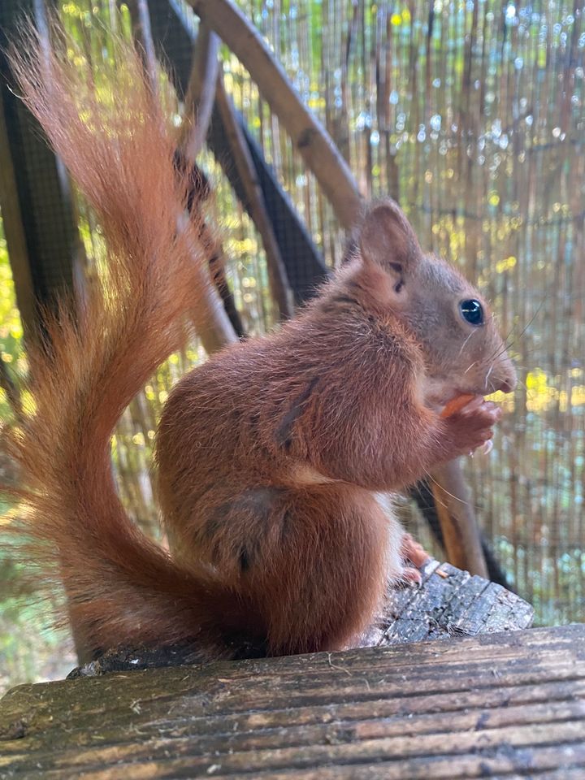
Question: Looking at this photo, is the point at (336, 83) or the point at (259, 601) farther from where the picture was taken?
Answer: the point at (336, 83)

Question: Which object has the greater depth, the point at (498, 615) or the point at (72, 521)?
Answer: the point at (498, 615)

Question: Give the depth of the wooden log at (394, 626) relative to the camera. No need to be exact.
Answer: approx. 7 inches

